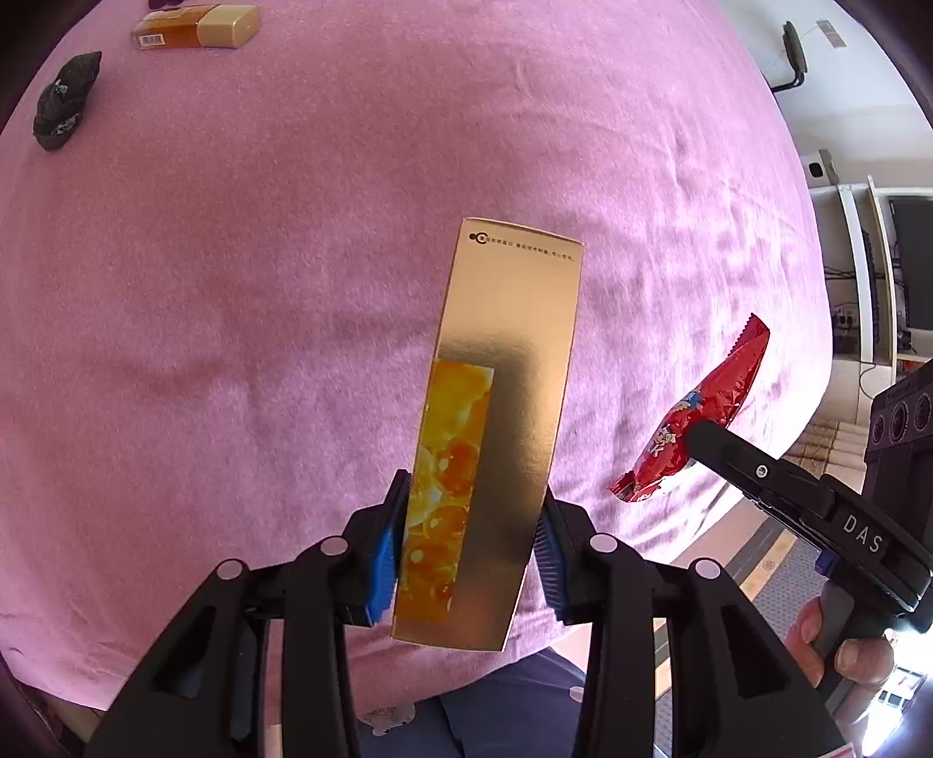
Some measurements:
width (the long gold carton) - 37 mm
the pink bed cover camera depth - 149 mm
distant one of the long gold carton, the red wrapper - The red wrapper
